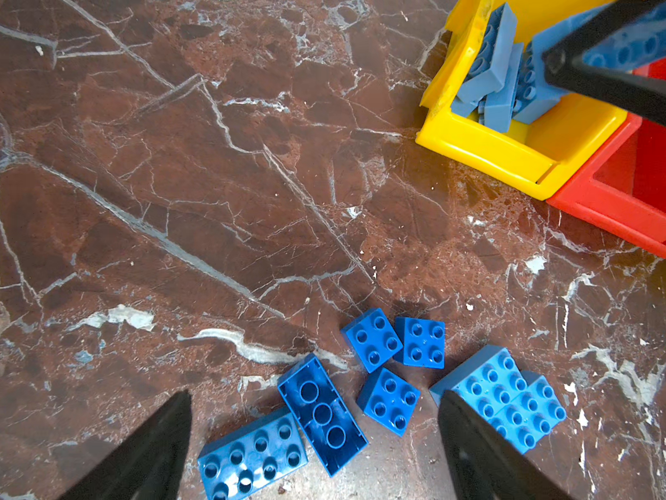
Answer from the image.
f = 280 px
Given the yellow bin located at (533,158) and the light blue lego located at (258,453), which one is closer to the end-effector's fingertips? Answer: light blue lego
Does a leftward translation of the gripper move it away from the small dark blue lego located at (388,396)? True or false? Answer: True
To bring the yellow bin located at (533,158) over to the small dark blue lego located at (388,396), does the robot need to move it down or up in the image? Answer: down
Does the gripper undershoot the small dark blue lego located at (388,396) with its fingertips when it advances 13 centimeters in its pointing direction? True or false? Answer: False
